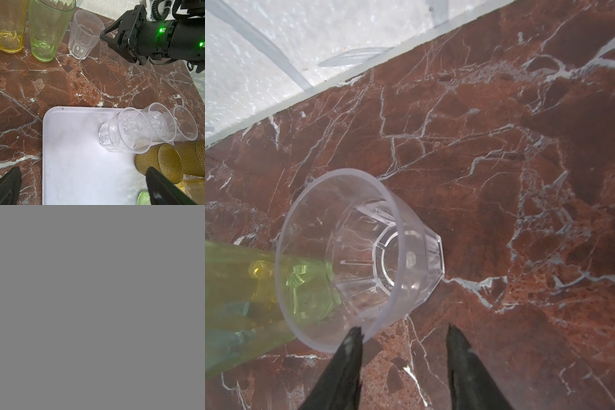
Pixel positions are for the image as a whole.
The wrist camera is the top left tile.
How far across, left or right, is the lilac tray @ (80,157) from the jaws?

0.6 cm to the left.

What is the remaining forward travel for the fingers to reach the lilac tray @ (80,157)?
A: 7.3 cm B: 13.1 cm

B

